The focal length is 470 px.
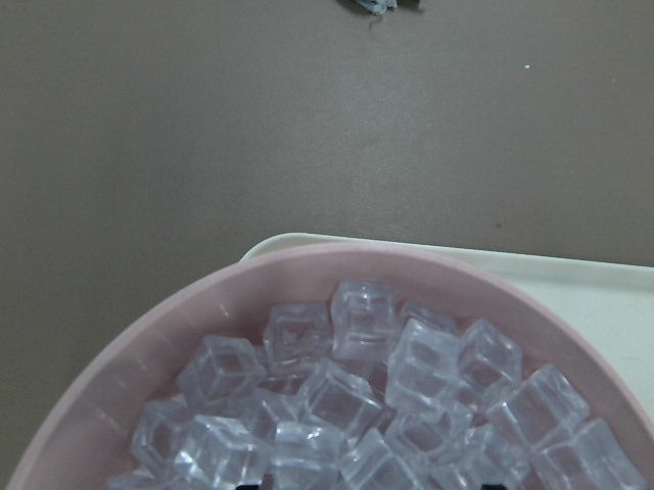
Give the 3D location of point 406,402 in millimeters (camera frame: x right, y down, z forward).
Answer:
(27, 54, 161)

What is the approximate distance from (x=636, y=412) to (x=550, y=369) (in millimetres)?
27

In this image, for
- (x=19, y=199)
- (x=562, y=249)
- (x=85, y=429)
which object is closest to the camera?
(x=85, y=429)

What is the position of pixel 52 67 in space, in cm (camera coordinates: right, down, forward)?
(-16.6, -10.6, 28.4)

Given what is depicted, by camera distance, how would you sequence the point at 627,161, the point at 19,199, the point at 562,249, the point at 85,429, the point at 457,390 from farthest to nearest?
the point at 627,161, the point at 562,249, the point at 19,199, the point at 457,390, the point at 85,429

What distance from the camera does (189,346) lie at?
0.17 m

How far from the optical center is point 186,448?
0.16 meters

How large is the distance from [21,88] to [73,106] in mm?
33

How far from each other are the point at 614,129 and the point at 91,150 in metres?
0.33

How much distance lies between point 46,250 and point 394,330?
19.0 centimetres

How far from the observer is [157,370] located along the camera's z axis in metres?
0.16

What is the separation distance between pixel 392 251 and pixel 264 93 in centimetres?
17.4

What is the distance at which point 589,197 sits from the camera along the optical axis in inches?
11.51

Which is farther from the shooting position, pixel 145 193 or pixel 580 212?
pixel 580 212

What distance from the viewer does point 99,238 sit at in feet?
0.83

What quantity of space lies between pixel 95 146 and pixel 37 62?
0.07 metres

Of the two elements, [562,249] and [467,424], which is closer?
[467,424]

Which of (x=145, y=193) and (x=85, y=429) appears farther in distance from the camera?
(x=145, y=193)

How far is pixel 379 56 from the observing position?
0.31 metres

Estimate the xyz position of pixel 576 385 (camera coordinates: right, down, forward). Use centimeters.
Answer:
(8.5, 4.8, 16.1)

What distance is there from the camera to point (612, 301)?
0.880ft

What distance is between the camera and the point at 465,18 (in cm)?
33.1

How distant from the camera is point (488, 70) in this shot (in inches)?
12.51
